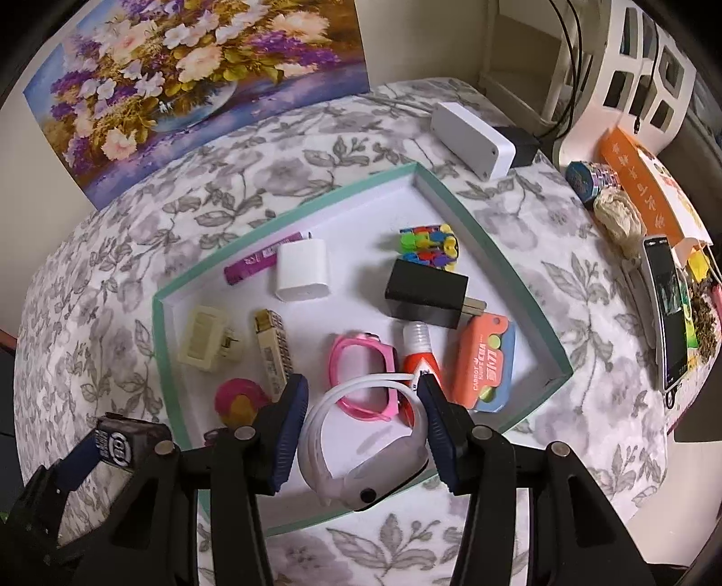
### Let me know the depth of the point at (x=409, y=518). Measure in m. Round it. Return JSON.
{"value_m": 0.16}

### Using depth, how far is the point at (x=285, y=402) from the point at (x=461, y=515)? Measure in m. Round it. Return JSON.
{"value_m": 0.17}

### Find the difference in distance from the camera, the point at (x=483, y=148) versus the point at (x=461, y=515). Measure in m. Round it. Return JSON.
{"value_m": 0.07}

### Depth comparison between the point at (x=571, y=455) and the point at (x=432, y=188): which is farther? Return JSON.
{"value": "point at (x=432, y=188)"}

